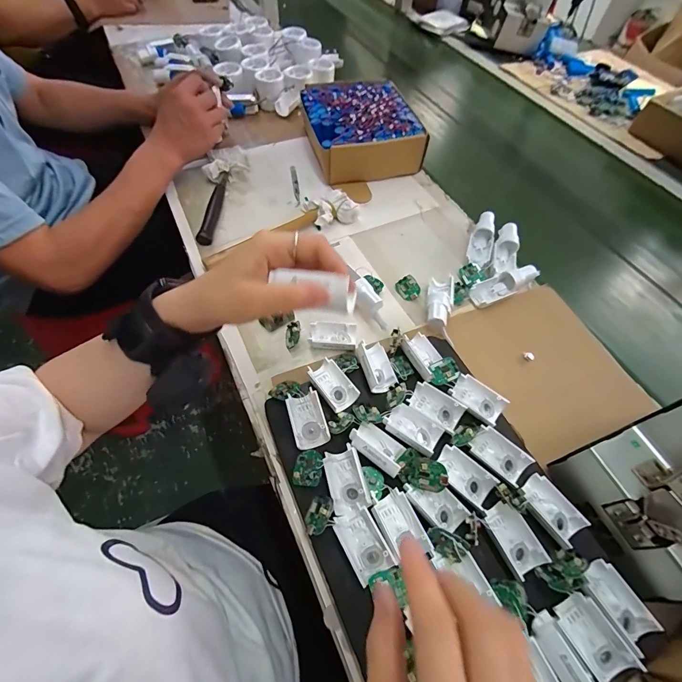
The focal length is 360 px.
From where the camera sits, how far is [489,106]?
1104 mm

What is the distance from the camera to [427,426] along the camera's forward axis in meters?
0.382

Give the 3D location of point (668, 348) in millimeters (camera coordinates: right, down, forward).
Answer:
(467, 11, 514)

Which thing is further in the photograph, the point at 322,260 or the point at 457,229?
the point at 457,229

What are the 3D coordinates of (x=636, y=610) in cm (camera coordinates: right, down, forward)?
(24.6, 22.5, 30.0)

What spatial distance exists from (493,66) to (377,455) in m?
1.095

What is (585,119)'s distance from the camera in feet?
2.697

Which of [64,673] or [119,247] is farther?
[119,247]

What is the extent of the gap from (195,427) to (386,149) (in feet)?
3.069

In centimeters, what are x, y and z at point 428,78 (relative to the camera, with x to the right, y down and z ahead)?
(27.1, -81.5, 112.0)

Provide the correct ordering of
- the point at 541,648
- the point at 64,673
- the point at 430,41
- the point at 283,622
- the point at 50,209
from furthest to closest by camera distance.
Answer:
the point at 430,41 → the point at 50,209 → the point at 283,622 → the point at 541,648 → the point at 64,673

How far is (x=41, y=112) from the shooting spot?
677 mm

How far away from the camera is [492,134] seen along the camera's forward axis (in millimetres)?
1172

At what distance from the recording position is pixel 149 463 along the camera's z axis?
1.048 meters

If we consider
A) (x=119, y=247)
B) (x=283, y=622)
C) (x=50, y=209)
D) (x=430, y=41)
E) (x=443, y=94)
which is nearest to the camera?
(x=283, y=622)

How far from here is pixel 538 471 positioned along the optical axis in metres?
0.356

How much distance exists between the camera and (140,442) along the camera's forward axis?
1.076 metres

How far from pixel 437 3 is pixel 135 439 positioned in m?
1.616

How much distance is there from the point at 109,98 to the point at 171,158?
265mm

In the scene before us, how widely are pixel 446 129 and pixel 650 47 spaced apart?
1.698 metres

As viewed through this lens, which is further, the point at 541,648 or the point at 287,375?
the point at 287,375

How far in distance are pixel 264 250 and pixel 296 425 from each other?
7.54 inches

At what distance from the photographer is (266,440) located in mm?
390
